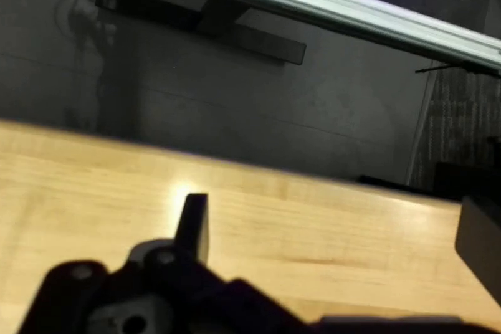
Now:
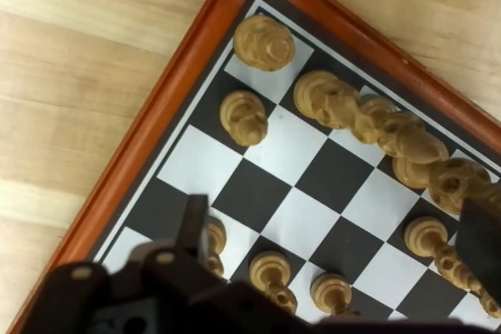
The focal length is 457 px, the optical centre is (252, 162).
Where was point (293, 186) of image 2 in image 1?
out of view
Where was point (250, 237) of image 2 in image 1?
out of view
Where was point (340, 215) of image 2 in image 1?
out of view
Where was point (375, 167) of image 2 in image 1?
out of view
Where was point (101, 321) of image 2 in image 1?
on the gripper
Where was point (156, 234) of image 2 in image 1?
out of view
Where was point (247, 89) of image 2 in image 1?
out of view
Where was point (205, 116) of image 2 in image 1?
out of view
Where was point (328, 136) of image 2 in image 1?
out of view
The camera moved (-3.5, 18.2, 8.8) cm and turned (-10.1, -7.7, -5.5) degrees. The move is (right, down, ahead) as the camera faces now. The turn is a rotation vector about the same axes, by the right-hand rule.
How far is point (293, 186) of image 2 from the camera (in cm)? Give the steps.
Match in image 1: out of view, so can't triangulate
Estimated depth ≈ 30.0 cm
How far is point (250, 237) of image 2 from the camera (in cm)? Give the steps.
Match in image 1: out of view, so can't triangulate
Estimated depth ≈ 30.7 cm
